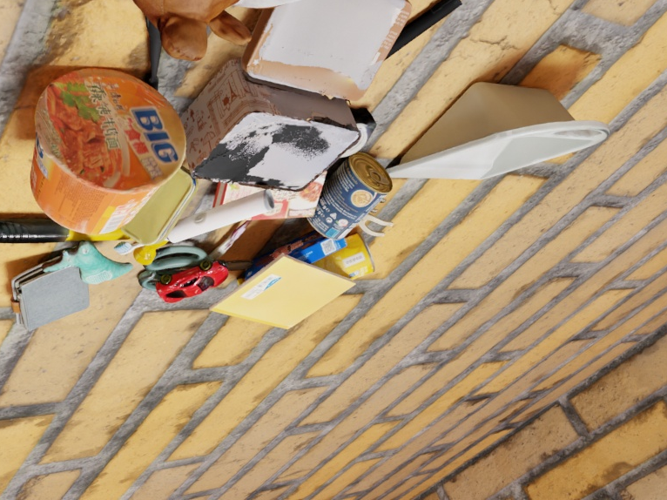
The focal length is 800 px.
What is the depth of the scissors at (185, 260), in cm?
117.7
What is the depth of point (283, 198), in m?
1.052
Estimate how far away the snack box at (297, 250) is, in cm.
120.3
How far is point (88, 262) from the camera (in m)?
0.985
